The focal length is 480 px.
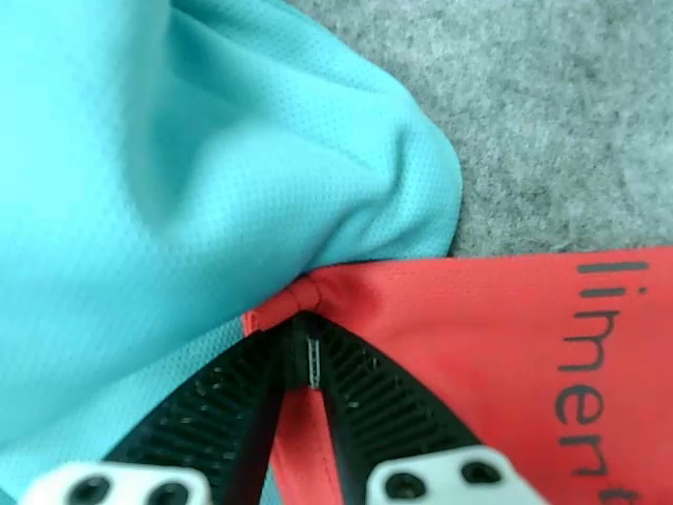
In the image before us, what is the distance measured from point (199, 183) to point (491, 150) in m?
0.079

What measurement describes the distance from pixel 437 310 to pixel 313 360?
1.36 inches

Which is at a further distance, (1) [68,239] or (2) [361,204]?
(2) [361,204]

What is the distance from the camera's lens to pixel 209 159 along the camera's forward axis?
103mm

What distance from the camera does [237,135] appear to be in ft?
0.352

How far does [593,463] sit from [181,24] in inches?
6.05

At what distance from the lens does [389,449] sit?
3.36 inches

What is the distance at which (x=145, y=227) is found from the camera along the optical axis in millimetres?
91

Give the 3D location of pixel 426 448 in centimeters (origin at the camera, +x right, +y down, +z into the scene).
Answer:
(1.8, 3.5, 8.4)

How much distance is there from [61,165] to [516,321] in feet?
0.360

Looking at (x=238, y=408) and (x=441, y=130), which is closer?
(x=238, y=408)

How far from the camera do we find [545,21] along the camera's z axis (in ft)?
0.420

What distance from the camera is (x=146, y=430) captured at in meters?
0.089

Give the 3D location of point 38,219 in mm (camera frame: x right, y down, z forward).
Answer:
(-51, -5, 86)

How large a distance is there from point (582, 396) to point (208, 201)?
0.107m

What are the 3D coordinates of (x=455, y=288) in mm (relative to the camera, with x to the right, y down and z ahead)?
(34, 11, 124)

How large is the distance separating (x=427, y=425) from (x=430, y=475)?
0.046 ft

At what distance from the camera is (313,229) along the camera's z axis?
11.1cm

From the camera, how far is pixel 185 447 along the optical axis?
8.5cm

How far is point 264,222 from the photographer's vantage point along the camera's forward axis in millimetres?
107

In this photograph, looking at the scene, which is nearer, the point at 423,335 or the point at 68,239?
the point at 68,239
